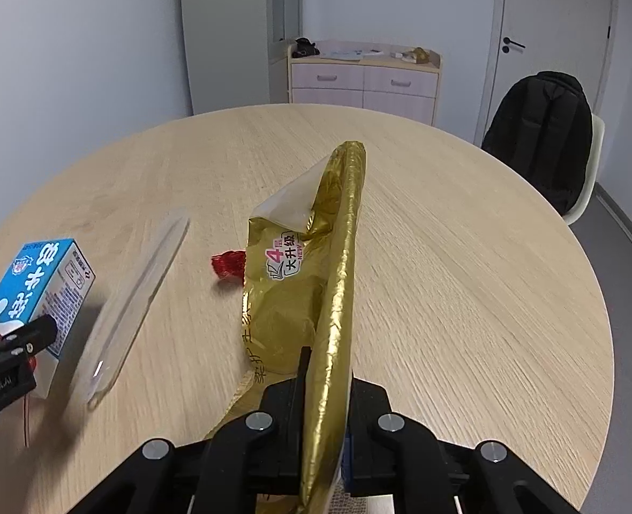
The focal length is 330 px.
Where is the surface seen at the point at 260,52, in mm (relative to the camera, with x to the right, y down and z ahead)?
(-230, -827, 1136)

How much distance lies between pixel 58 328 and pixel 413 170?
15.69 inches

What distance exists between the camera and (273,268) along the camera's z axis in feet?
0.513

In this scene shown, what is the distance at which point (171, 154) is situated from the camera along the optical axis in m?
0.466

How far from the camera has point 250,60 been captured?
45.75 inches

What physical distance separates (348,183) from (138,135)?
0.624 m

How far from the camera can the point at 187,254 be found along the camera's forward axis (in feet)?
0.910

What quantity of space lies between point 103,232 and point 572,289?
1.572 feet

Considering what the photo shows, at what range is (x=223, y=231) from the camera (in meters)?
0.301

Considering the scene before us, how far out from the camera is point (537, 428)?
0.479 ft

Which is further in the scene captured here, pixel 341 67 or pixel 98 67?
pixel 341 67

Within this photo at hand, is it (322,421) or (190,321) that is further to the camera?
(190,321)

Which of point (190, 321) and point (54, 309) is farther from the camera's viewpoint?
point (190, 321)

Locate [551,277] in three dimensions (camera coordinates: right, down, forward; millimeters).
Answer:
(213, 16, 243)

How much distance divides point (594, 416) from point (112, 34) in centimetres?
139.4

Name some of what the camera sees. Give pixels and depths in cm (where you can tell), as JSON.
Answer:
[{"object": "pale dresser", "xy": [362, 78], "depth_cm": 149.8}, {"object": "gold foil snack bag", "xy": [320, 292]}, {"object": "door", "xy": [555, 19]}, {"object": "black backpack", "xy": [542, 132], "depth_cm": 72.6}, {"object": "clear plastic sleeve", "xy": [137, 303]}]

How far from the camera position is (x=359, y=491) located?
5.9cm

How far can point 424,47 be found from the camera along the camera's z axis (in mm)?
1689
